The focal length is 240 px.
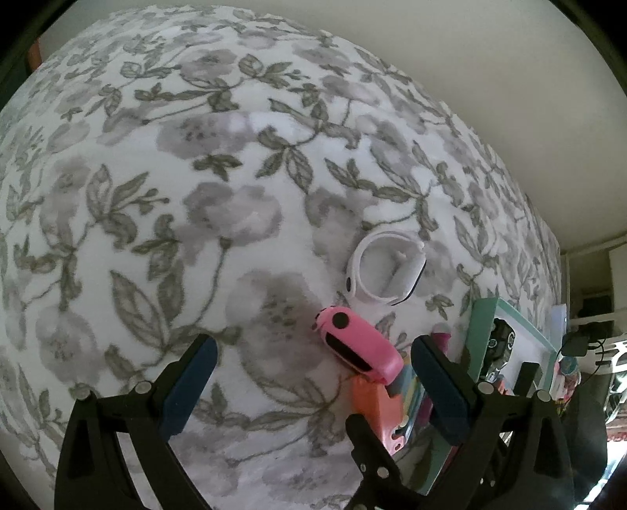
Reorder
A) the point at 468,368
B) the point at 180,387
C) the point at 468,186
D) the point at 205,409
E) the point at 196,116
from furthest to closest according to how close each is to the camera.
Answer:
the point at 468,186 → the point at 468,368 → the point at 196,116 → the point at 205,409 → the point at 180,387

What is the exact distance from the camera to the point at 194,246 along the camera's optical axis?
0.451ft

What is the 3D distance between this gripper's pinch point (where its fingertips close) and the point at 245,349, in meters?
0.043

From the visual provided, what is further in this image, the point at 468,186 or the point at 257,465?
the point at 468,186

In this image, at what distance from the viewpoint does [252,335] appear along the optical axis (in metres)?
0.140

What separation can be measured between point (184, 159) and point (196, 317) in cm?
11.1

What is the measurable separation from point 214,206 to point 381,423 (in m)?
0.179

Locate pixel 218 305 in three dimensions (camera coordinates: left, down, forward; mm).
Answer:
(57, 22, 137)

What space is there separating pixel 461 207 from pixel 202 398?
0.942 feet

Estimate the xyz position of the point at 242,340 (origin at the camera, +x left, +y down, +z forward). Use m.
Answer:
(0.043, 0.043, 0.138)

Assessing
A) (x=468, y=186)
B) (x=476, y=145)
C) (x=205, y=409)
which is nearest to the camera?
(x=205, y=409)

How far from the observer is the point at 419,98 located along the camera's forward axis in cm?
24.4

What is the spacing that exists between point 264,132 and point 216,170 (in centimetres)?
5.0

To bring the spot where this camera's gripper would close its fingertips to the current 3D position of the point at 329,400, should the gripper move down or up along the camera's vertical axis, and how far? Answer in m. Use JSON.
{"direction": "down", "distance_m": 0.054}

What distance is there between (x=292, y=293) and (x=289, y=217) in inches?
1.99

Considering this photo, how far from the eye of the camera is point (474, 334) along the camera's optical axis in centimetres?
18.4

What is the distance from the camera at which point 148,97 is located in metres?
0.139

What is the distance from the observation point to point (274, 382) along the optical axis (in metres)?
0.139

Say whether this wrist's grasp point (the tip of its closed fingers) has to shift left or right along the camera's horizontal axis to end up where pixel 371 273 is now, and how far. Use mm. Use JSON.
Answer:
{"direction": "right", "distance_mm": 43}

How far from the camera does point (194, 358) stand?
8.6 centimetres

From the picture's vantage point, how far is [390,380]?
0.126m

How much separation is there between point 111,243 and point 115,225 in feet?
0.040

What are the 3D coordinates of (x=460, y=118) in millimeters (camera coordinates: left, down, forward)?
(-235, -240, 271)

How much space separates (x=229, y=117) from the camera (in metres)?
0.151

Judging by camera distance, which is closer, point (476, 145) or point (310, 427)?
point (310, 427)

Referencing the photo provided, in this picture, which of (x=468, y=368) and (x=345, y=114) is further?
(x=345, y=114)

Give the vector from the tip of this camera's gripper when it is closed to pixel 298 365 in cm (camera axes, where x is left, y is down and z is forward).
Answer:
(0.8, 2.6, 1.5)
